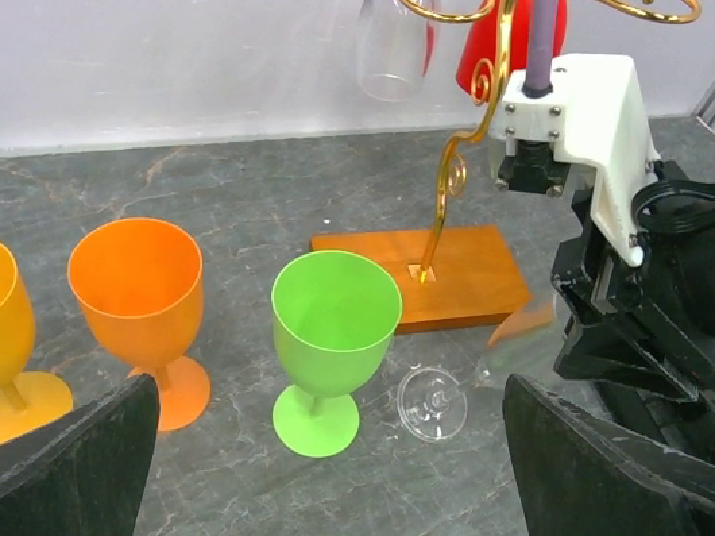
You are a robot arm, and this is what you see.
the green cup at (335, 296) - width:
69 mm
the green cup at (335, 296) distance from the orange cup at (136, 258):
143 mm
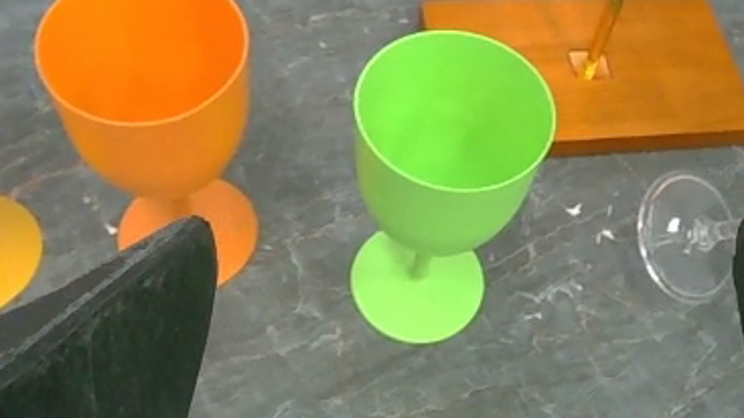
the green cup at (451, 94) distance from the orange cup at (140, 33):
143 mm
